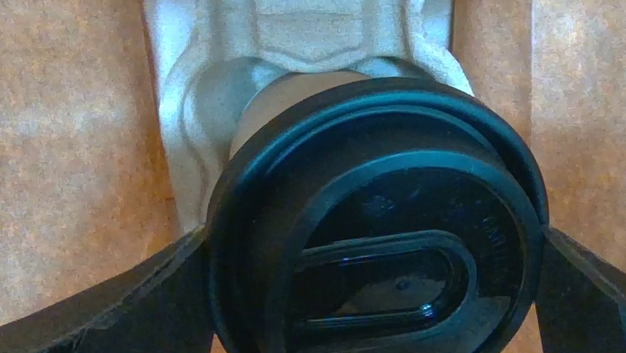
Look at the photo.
Question: What's the range from the camera to the takeout coffee at pixel column 382, row 261? In m, please. No need to be exact. Reply in plain English.
Answer: In this image, the depth of the takeout coffee at pixel column 382, row 261 is roughly 0.12 meters.

Question: What's the range from the camera to the spot at pixel column 227, row 27? In m, please. No need to be exact. Reply in plain English.
Answer: In this image, the depth of the spot at pixel column 227, row 27 is roughly 0.22 meters.

Question: What's the range from the camera to the spot at pixel column 370, row 348? In m, please. No need to be exact. Reply in plain English.
Answer: In this image, the depth of the spot at pixel column 370, row 348 is roughly 0.13 meters.

Question: What's the range from the camera to the spot at pixel column 144, row 278? In m, please. No need to be exact. Reply in plain English.
Answer: In this image, the depth of the spot at pixel column 144, row 278 is roughly 0.11 meters.

Question: What's the range from the camera to the spot at pixel column 254, row 91? In m, please. No need to be exact. Reply in plain English.
Answer: In this image, the depth of the spot at pixel column 254, row 91 is roughly 0.23 meters.

Question: What's the range from the camera to the spot at pixel column 299, row 305? In m, please. No need to be exact. Reply in plain English.
Answer: In this image, the depth of the spot at pixel column 299, row 305 is roughly 0.13 meters.

